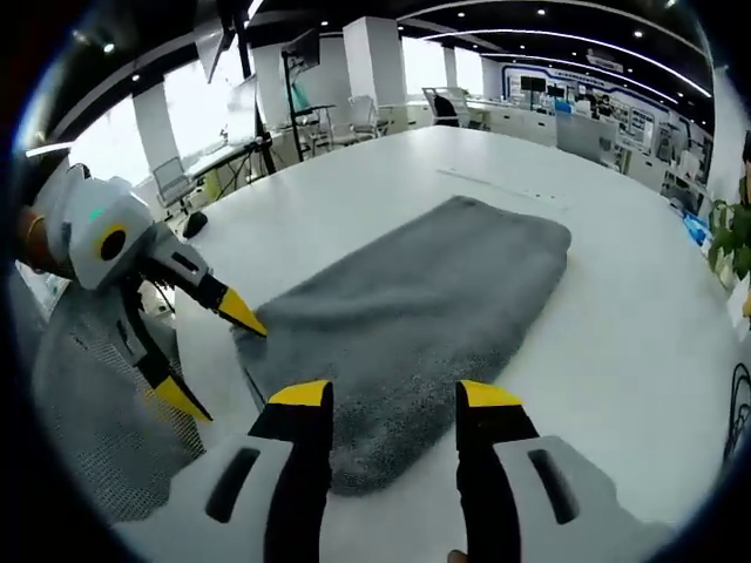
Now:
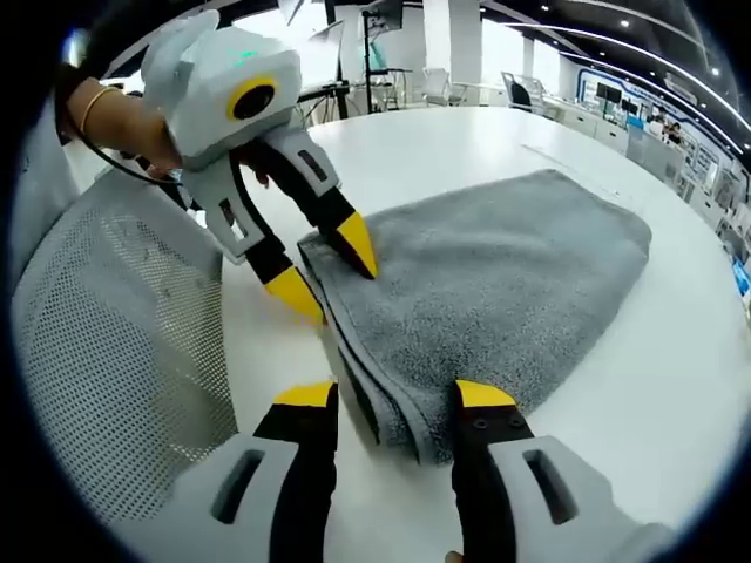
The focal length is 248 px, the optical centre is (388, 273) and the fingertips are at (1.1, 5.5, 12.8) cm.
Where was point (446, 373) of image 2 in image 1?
[344, 428]
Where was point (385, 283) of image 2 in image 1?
[287, 361]
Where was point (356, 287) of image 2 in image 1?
[264, 368]
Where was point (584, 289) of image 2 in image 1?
[487, 324]
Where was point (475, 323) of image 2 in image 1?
[368, 384]
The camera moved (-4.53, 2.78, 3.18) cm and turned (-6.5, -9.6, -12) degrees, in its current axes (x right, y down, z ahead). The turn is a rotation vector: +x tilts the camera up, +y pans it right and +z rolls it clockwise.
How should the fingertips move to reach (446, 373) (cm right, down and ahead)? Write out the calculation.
Same point in image 1: (344, 428)
Lens distortion: too large to triangulate
Depth ≈ 11.9 cm
Right of the camera ≈ 3.0 cm
Down from the camera ≈ 5.2 cm
Offset = (right, down, depth) − fingertips = (3.0, 5.2, 11.9) − (1.1, 5.5, 12.8) = (1.9, -0.3, -0.9) cm
Between the fingers? yes
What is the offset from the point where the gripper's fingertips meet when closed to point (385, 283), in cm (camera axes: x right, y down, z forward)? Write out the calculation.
Same point in image 1: (287, 361)
Lens distortion: too large to triangulate
Depth ≈ 16.5 cm
Right of the camera = (x − centre x) × depth / focal length = (385 − 388) × 16.5 / 248 = -0.2 cm
Down from the camera = (y − centre y) × depth / focal length = (283 − 273) × 16.5 / 248 = 0.7 cm
Offset = (right, down, depth) − fingertips = (-0.2, 0.7, 16.5) − (1.1, 5.5, 12.8) = (-1.3, -4.8, 3.7) cm
Between the fingers? no
